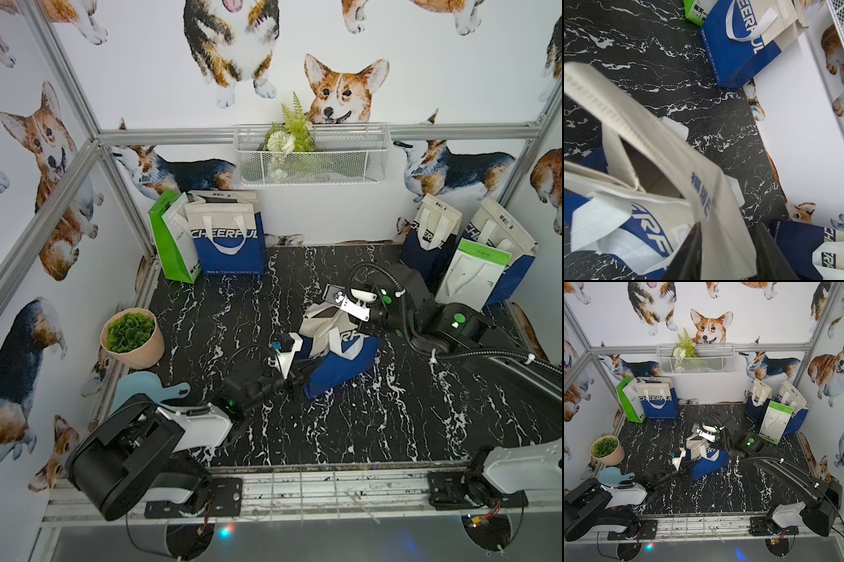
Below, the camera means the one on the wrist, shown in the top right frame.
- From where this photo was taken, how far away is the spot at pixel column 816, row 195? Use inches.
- around 18.8 in
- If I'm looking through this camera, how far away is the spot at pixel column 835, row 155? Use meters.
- around 0.411 m
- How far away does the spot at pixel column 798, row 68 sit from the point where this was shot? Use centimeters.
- around 44.4 cm
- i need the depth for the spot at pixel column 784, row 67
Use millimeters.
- around 476 mm
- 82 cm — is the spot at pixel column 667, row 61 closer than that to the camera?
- yes
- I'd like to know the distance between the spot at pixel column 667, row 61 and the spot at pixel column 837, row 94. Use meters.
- around 0.473 m
